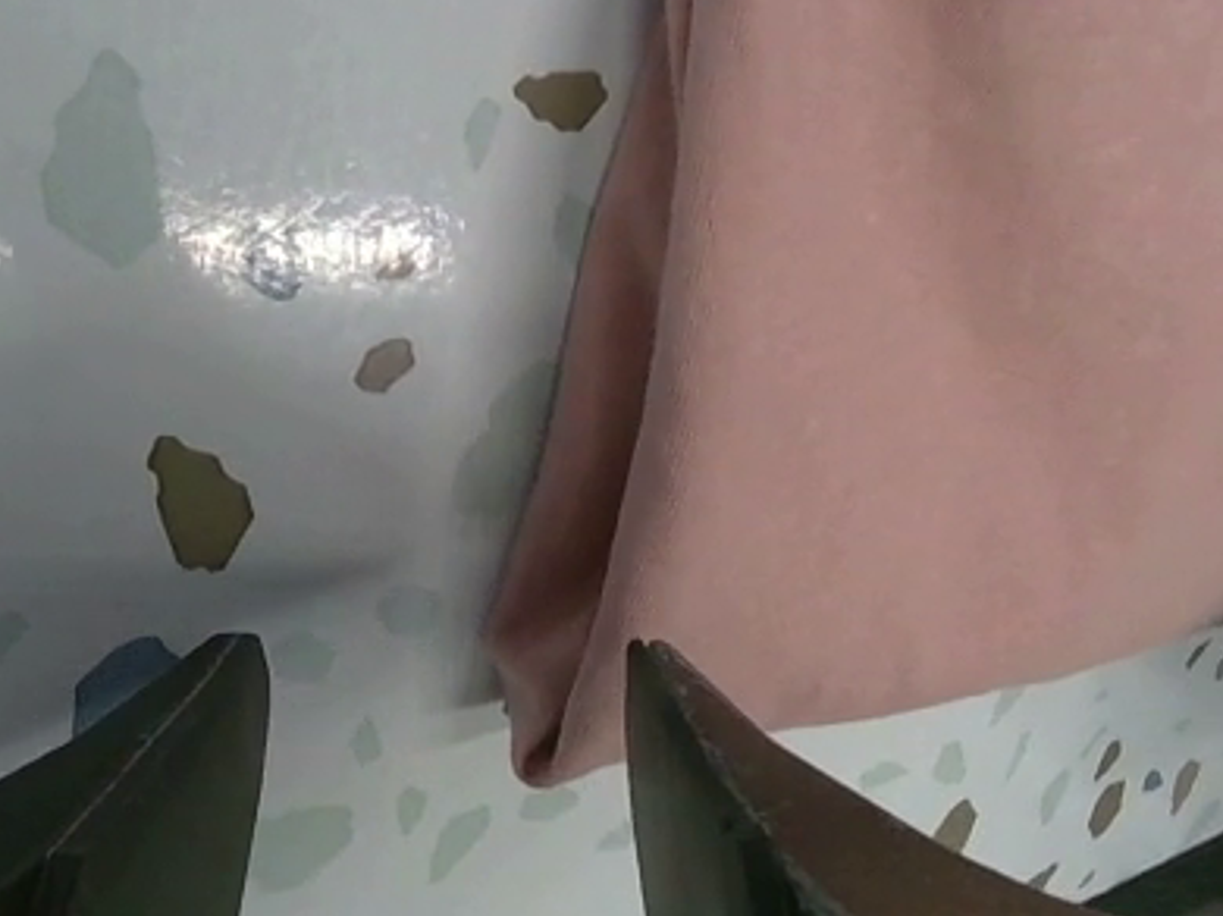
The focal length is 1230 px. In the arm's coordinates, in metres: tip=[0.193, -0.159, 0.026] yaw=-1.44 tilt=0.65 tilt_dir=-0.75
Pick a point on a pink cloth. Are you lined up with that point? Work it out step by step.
Pink cloth: at (1048, 177)
Where the gripper would land if it went straight down: (368, 578)
Error right in the picture ≈ 0.099 m
Error up in the picture ≈ 0.047 m
Picture right, in the arm's axes = (cos(yaw), sin(yaw)) = (cos(-1.44), sin(-1.44)) = (0.130, -0.991)
Picture up, in the arm's axes = (-sin(yaw), cos(yaw)) = (0.991, 0.130)
Move = error right * picture right + error up * picture up = 0.099 * (0.130, -0.991) + 0.047 * (0.991, 0.130) = (0.059, -0.092) m
New position = tip + move = (0.193, -0.159) + (0.059, -0.092) = (0.252, -0.251) m
Length of the move = sqrt(0.059^2 + (-0.092)^2) = 0.109 m
Lined up (within 0.02 m)? 0.109 >= 0.02, so no
